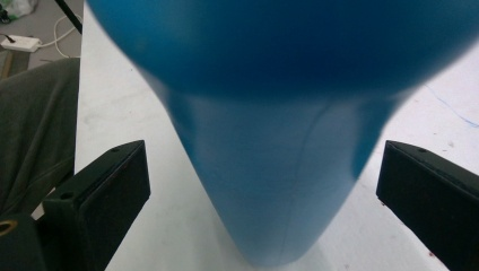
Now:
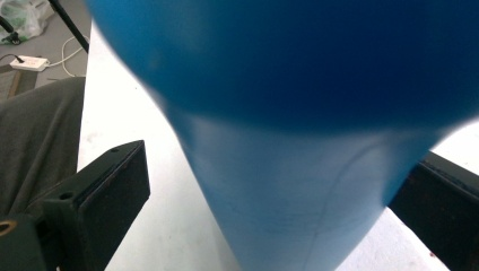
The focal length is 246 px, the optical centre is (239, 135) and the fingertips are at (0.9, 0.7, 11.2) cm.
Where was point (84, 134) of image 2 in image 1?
[81, 117]
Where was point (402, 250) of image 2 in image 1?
[385, 225]
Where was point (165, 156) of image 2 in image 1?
[160, 134]
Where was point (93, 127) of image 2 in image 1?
[90, 108]
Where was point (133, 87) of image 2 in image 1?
[129, 69]
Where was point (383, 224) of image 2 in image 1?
[368, 201]
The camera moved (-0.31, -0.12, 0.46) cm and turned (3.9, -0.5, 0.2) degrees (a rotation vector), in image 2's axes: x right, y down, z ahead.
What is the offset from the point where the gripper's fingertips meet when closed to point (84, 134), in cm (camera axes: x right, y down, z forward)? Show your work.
In image 1: (81, 117)
Lens distortion: small
With the camera's turn undone = (81, 117) rotated by (-3.9, 0.5, -0.2) degrees = (84, 134)
Shift in x = 84 − 84 = 0 px, too small to triangulate
Depth by eye ≈ 22.2 cm
Right of the camera = (x − centre x) × depth ÷ focal length = (84 − 239) × 22.2 ÷ 246 = -14.0 cm
Down from the camera = (y − centre y) × depth ÷ focal length = (134 − 135) × 22.2 ÷ 246 = -0.1 cm
Offset = (right, down, depth) − fingertips = (-14.0, -0.1, 22.2) − (0.9, 0.7, 11.2) = (-14.9, -0.8, 11.0) cm
Is that point where the fingertips would close? no
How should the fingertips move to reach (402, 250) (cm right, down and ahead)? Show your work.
In image 1: (385, 225)
Lens distortion: small
With the camera's turn undone = (385, 225) rotated by (-3.9, 0.5, -0.2) degrees = (392, 245)
Shift in x = 392 − 402 = -10 px
Pixels from centre = 392 − 239 = 153 px
Depth = (focal length × move right − pixels from centre × move ahead) ÷ shift = (246 × (-0.31) − 153 × 0.46) ÷ (-10) = (-76.26 − 70.38) ÷ (-10) = -146.64 ÷ (-10) = 14.7 cm
Right of the camera ≈ 9.9 cm
Down from the camera ≈ 6.9 cm
Offset = (right, down, depth) − fingertips = (9.9, 6.9, 14.7) − (0.9, 0.7, 11.2) = (9.0, 6.2, 3.5) cm
Is that point where the fingertips would close? no
